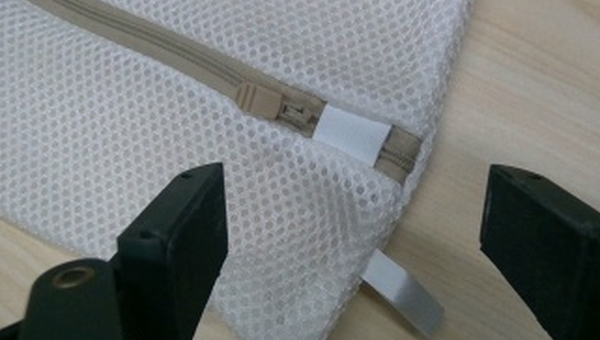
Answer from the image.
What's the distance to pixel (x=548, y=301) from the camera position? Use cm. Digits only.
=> 7.4
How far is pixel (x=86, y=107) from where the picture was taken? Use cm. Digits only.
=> 16.4
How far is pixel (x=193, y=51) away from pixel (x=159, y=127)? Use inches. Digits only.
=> 1.3
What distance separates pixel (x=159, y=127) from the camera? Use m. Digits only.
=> 0.156
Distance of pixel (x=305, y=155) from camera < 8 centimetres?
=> no
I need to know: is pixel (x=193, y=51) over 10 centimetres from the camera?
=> yes
